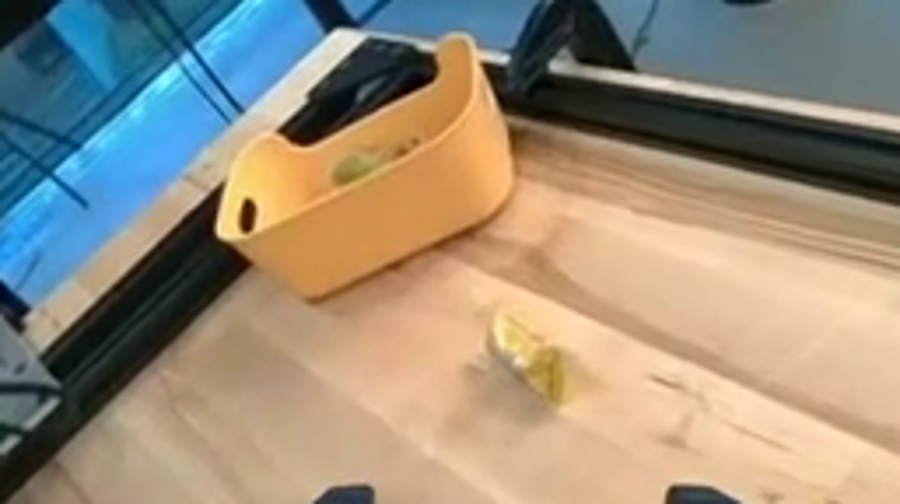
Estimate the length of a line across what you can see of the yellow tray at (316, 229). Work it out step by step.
Real size ≈ 14.8 cm
Edges: (239, 249), (499, 111)
Size in the image = √((499 − 239)² + (249 − 111)²) = 294 px
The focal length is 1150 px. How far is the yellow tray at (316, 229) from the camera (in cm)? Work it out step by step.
Depth = focal length × real size / size in the image = 1150 × 14.8 / 294 = 57.9 cm
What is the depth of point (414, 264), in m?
0.586
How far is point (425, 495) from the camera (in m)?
0.465
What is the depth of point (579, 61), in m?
0.630
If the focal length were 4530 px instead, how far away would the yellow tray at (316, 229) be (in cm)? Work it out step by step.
Depth = focal length × real size / size in the image = 4530 × 14.8 / 294 = 228.0 cm
